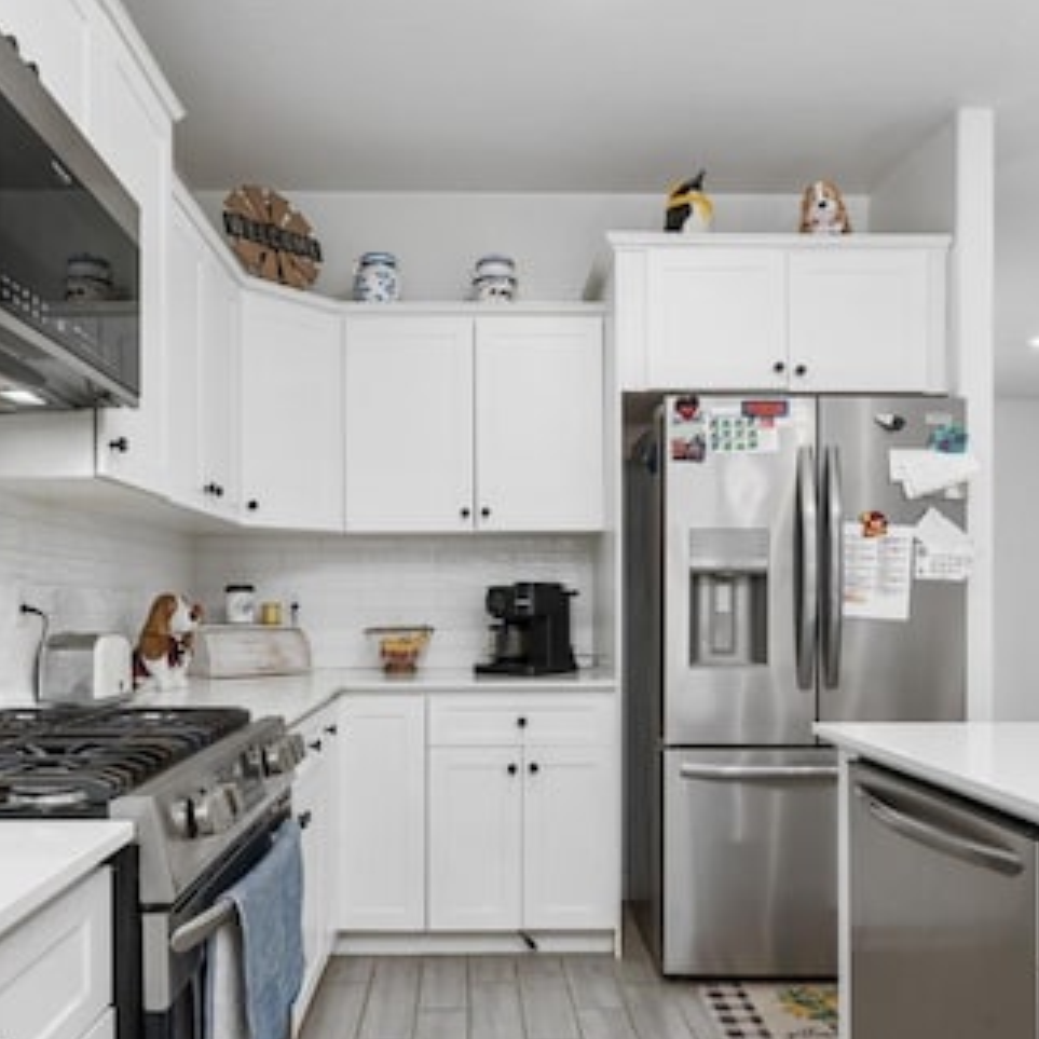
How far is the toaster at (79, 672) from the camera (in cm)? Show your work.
Endpoints: (37, 668), (132, 668)
True size ~ 21.6 cm
Size in the image = 132 - 37 = 95 px
Focal length ~ 940 px
Distance from the camera = focal length * true size / size in the image = 940 * 21.6 / 95 = 213.7 cm
